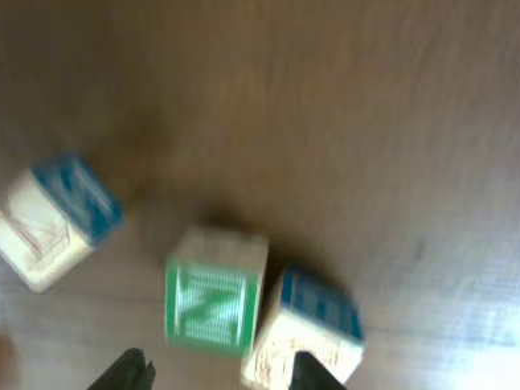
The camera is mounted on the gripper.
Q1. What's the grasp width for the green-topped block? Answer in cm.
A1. 3 centimeters

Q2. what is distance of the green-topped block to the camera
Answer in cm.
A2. 14 centimeters

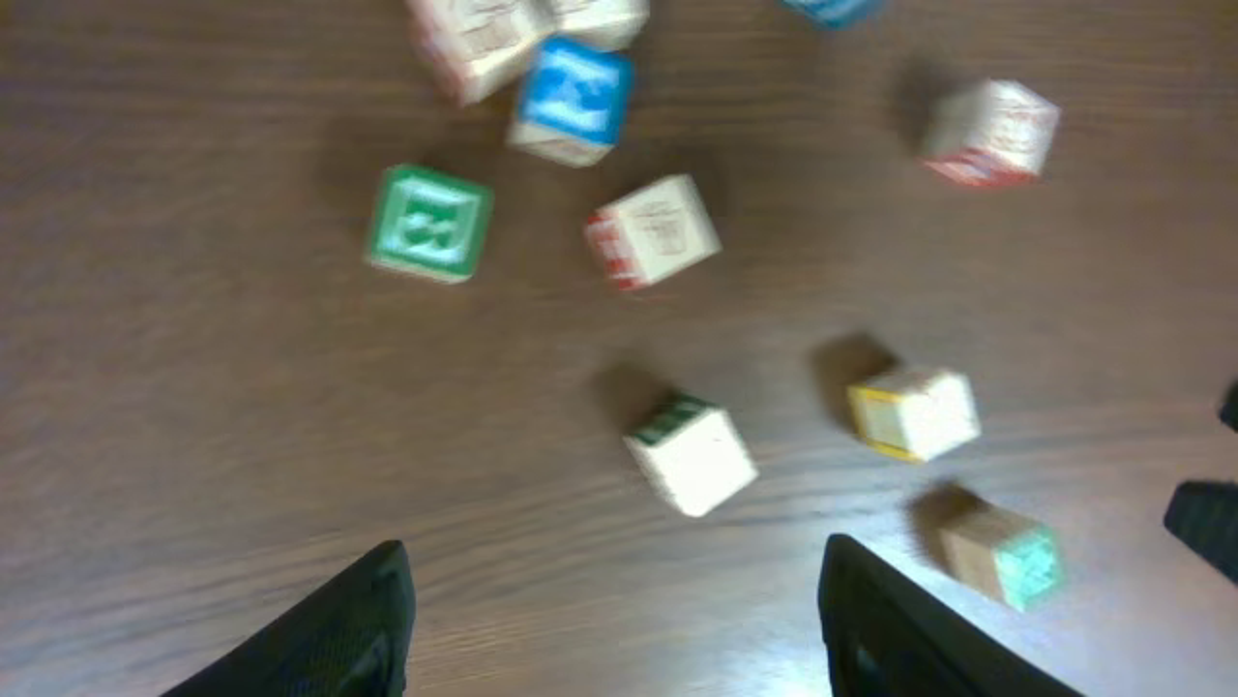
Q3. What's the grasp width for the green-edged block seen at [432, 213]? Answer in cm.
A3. 3 centimeters

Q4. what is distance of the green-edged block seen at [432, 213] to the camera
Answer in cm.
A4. 20 centimeters

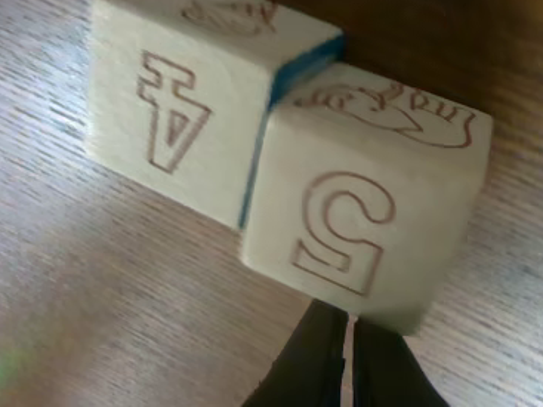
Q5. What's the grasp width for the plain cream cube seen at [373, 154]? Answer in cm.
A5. 3 centimeters

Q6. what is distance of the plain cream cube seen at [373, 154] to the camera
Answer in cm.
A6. 6 centimeters

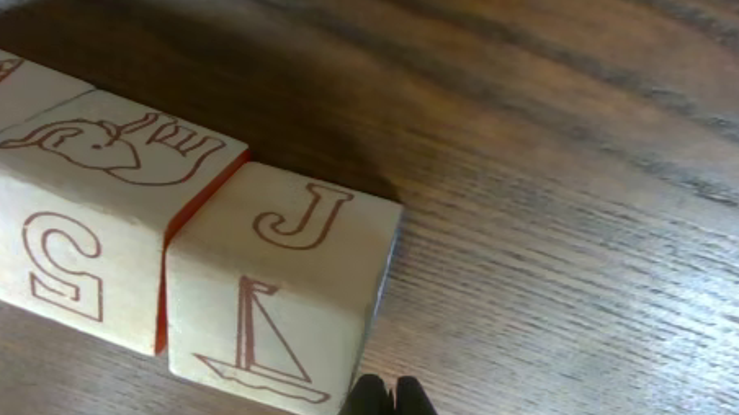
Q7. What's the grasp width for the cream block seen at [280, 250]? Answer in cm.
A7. 3 centimeters

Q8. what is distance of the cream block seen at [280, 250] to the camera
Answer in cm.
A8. 8 centimeters

